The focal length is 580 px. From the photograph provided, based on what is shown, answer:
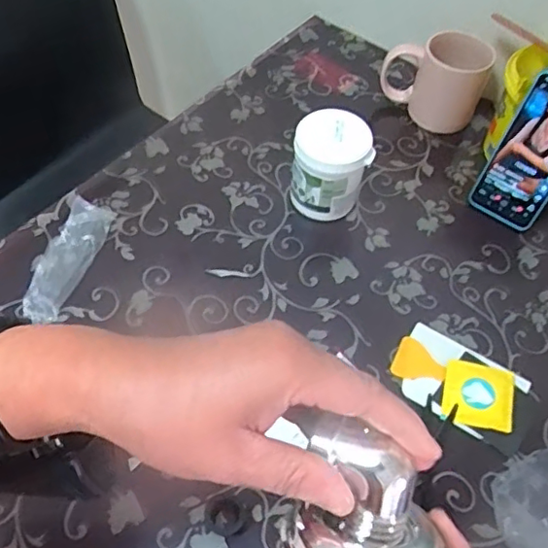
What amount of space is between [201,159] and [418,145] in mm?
289

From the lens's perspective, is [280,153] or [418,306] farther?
[280,153]

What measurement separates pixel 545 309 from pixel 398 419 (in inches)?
18.79

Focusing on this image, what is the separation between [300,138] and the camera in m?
0.640

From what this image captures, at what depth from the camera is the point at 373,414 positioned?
0.234 m

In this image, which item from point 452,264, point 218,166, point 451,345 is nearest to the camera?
point 451,345

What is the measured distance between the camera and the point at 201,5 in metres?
1.283

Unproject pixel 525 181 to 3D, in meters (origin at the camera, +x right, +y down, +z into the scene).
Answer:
(0.292, -0.108, 0.678)

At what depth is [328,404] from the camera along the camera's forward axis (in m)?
0.229

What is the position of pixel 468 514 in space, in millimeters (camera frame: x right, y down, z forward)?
(172, 213, 515)

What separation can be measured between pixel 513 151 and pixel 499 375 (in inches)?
10.43

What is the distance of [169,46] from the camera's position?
1.306 m

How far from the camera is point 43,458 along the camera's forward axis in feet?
0.898

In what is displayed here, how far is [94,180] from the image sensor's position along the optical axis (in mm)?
703

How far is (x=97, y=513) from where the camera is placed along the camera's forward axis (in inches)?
19.60

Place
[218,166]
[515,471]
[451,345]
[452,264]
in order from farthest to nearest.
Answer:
1. [218,166]
2. [452,264]
3. [451,345]
4. [515,471]

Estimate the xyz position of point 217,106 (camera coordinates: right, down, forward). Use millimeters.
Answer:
(-78, -230, 800)

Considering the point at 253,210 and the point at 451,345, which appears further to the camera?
the point at 253,210

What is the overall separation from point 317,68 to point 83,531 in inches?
26.35

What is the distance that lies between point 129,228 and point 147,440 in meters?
0.477

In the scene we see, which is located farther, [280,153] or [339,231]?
[280,153]

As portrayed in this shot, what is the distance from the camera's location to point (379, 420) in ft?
0.771

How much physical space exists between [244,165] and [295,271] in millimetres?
170
